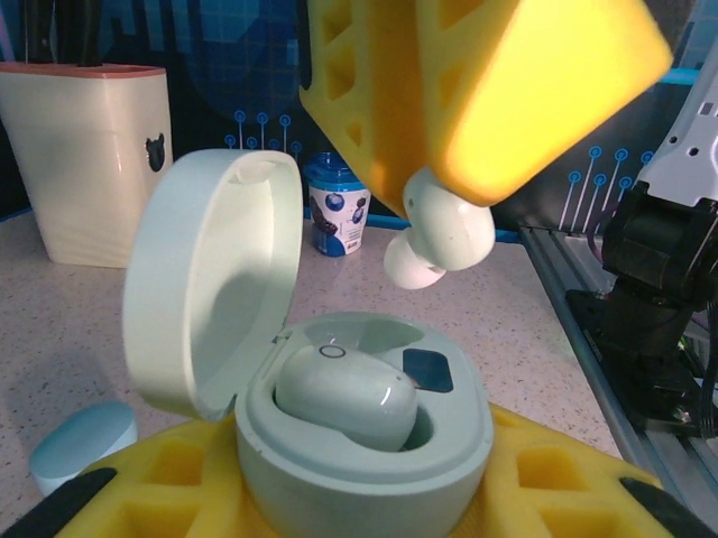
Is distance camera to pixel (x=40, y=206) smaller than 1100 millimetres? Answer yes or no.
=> yes
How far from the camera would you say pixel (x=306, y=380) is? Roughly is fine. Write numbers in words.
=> sixty millimetres
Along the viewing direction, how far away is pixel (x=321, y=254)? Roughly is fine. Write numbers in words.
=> five hundred fifty-two millimetres
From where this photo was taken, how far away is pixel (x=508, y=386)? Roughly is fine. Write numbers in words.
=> three hundred fifty-five millimetres
